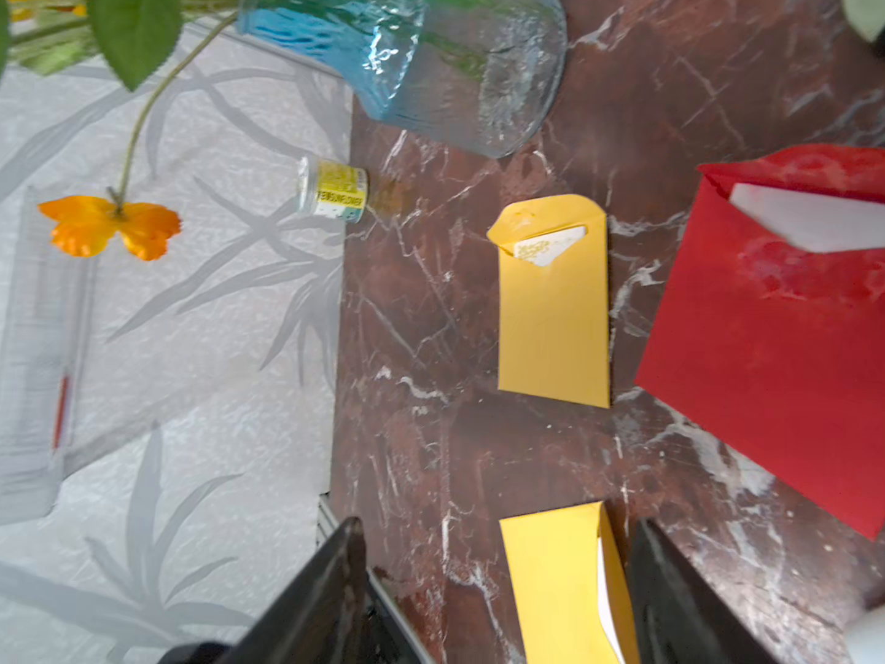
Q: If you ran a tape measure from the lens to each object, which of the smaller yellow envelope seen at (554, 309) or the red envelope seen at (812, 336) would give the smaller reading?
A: The red envelope
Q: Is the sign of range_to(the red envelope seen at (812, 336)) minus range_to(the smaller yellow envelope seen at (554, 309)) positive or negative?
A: Negative
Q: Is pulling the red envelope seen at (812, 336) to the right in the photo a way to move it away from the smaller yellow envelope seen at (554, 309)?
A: Yes
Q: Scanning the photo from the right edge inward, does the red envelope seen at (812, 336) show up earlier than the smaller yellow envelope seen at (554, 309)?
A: Yes
